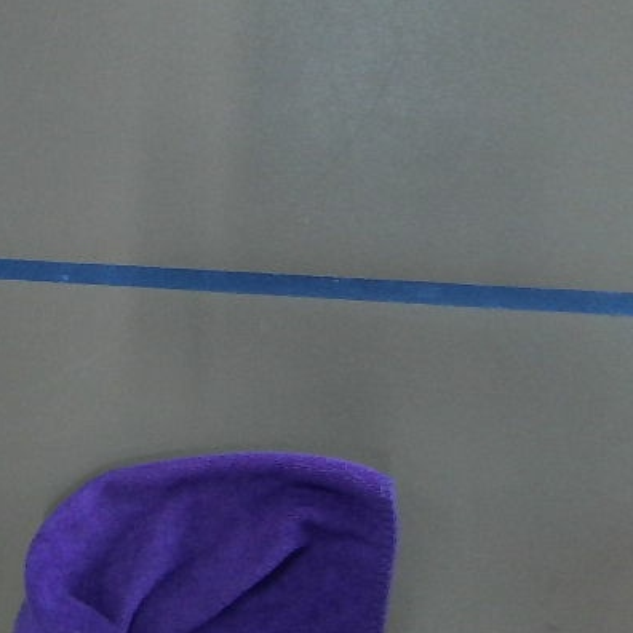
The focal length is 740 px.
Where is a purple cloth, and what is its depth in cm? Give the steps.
Position in the image: (208, 590)
Opposite edges: (26, 589), (387, 589)
Size in the image = 387 - 26 = 361 px
True size ≈ 15.2 cm
Distance from the camera = focal length × true size / size in the image = 740 × 15.2 / 361 = 31.2 cm
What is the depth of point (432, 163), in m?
0.335
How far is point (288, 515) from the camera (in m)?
0.320
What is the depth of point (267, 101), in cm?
34.7
